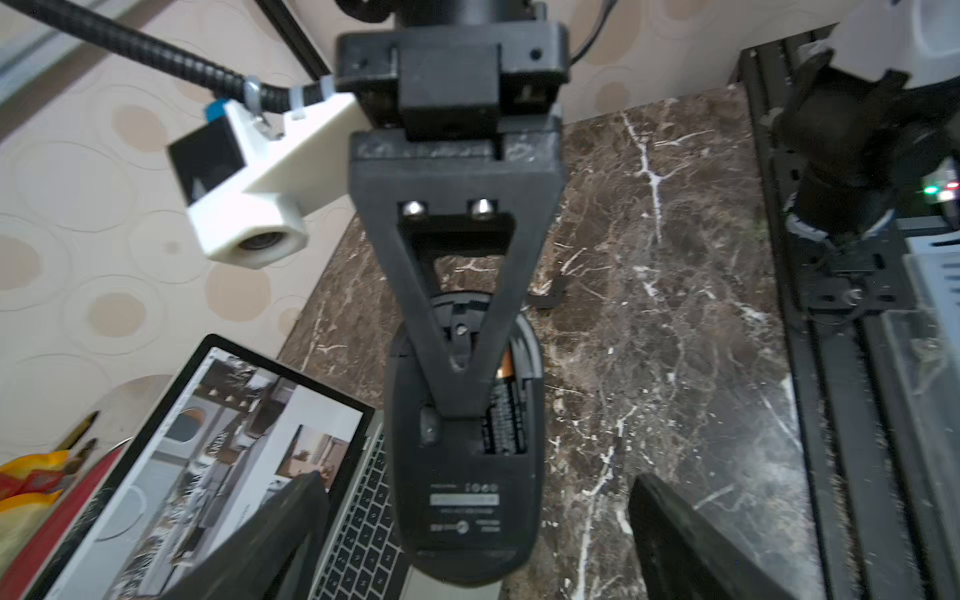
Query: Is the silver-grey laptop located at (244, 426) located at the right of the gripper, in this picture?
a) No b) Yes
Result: a) No
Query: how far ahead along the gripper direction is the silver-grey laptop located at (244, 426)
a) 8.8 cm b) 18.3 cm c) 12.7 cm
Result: b) 18.3 cm
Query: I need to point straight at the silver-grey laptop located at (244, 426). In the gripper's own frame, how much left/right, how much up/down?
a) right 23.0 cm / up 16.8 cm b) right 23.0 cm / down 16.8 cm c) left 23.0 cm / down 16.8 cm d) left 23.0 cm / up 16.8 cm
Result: c) left 23.0 cm / down 16.8 cm
